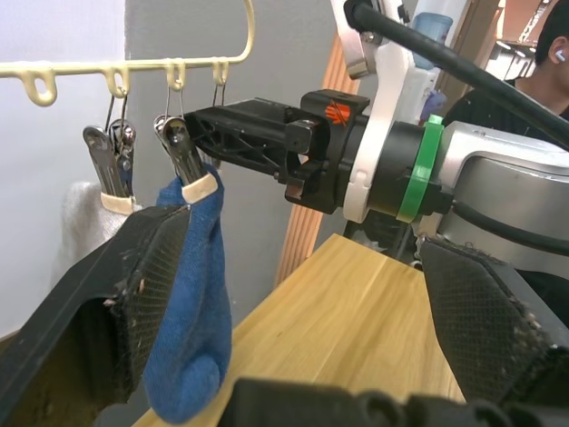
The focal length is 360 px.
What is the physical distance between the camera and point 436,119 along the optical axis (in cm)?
16.1

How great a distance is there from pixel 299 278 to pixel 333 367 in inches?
6.34

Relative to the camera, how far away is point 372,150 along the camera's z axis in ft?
0.50

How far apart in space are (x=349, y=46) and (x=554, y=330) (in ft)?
0.42

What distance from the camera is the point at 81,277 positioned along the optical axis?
0.06 meters

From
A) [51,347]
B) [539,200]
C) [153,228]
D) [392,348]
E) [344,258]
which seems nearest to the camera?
[51,347]

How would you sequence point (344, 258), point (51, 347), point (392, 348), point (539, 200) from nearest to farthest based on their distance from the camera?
1. point (51, 347)
2. point (539, 200)
3. point (392, 348)
4. point (344, 258)

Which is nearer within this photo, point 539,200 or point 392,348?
point 539,200

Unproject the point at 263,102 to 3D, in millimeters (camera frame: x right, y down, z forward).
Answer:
(-11, -57, 181)

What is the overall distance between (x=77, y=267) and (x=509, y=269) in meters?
0.09

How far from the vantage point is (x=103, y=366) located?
0.211ft

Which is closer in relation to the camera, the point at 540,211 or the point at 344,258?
the point at 540,211

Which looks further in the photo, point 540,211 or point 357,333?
point 357,333

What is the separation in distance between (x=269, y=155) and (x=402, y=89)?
64 millimetres

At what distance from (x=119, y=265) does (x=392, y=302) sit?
465 mm

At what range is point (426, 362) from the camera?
1.292 feet

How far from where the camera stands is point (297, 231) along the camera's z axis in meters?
0.52

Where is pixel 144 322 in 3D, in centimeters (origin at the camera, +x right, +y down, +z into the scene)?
(-2.8, 2.2, 7.0)

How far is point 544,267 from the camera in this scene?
0.15 metres

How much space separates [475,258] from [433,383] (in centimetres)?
35.3

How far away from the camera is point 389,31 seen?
0.403 feet

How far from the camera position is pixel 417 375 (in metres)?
0.38

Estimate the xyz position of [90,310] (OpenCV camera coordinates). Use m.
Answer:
(-0.033, 0.016, 0.060)
